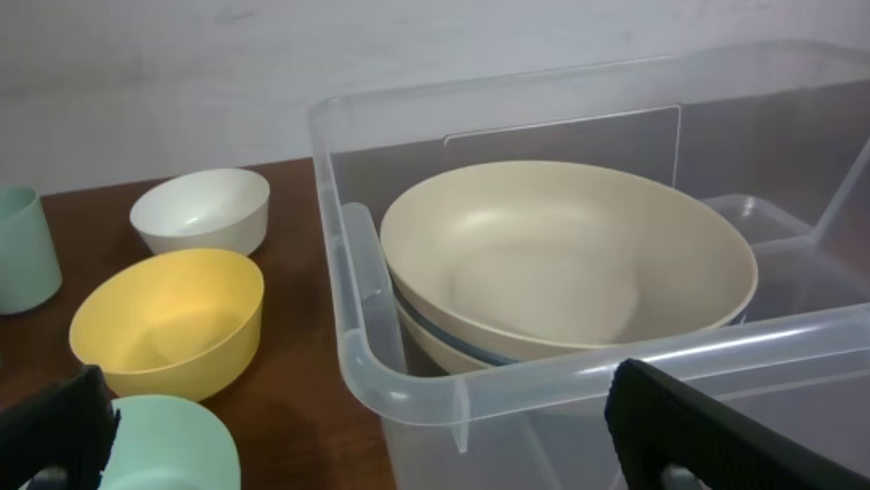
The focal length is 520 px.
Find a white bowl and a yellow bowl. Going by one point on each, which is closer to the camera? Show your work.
White bowl: at (201, 211), depth ≈ 50.0 cm
Yellow bowl: at (166, 325), depth ≈ 37.4 cm
Depths: 37.4 < 50.0
Closer to the camera: yellow bowl
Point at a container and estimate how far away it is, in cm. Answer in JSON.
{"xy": [740, 122], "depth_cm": 42.0}
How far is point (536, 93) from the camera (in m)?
0.385
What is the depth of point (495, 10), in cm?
59.1
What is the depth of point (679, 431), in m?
0.076
